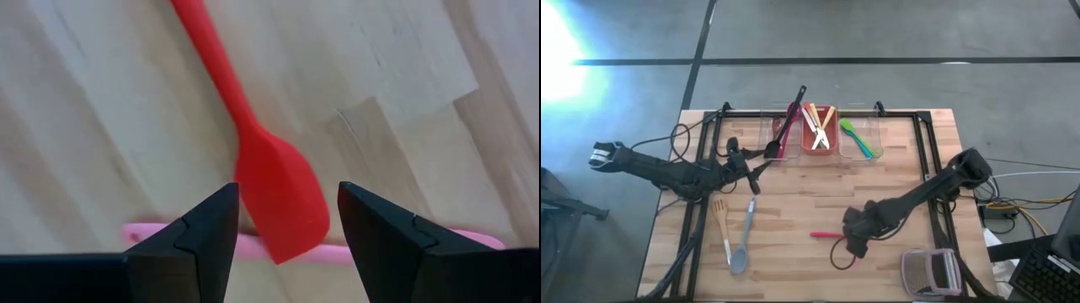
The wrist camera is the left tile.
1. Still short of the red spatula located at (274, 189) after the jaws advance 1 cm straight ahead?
Yes.
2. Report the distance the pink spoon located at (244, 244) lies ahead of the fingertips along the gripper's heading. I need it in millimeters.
29
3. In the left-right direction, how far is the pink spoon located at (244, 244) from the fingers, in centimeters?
2.4 left
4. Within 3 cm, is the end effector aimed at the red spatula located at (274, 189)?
Yes.
